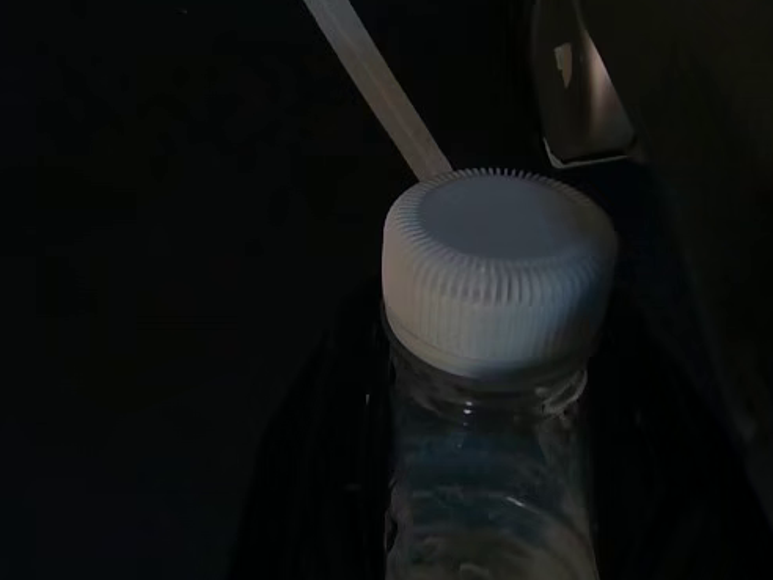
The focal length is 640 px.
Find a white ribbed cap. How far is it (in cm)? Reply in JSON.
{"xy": [498, 258], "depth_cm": 7.0}
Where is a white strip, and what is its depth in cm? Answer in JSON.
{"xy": [373, 80], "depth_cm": 41.5}
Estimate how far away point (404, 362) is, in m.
0.076
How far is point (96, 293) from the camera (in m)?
0.387
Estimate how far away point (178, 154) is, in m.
0.400
